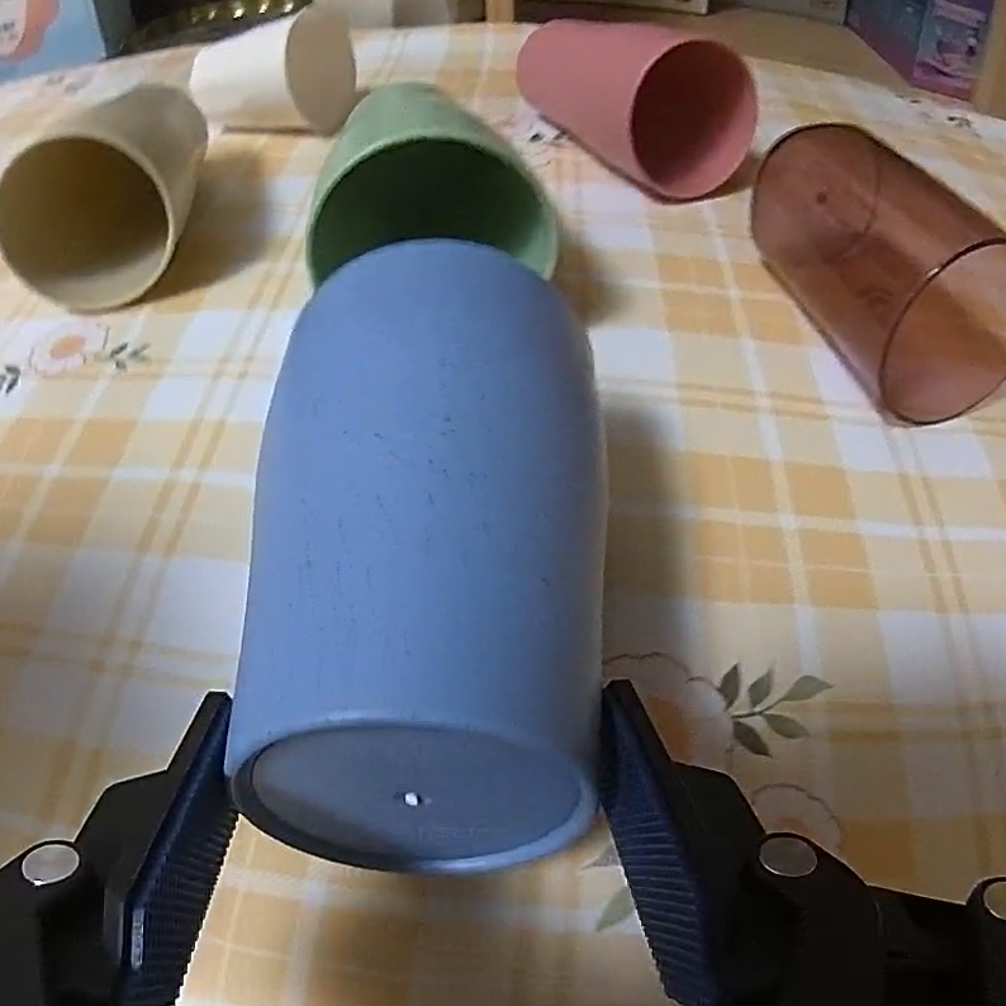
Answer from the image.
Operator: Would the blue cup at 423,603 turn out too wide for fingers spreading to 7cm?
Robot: no
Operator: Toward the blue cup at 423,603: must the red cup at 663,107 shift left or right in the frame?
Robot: left
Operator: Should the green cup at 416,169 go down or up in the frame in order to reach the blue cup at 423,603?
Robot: down
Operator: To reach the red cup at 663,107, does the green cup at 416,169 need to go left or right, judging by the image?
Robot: right
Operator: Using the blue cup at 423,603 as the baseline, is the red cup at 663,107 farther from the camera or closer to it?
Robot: farther
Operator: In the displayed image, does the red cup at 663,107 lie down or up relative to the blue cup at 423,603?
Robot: up
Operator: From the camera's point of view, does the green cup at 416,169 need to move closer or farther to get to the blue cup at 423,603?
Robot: closer
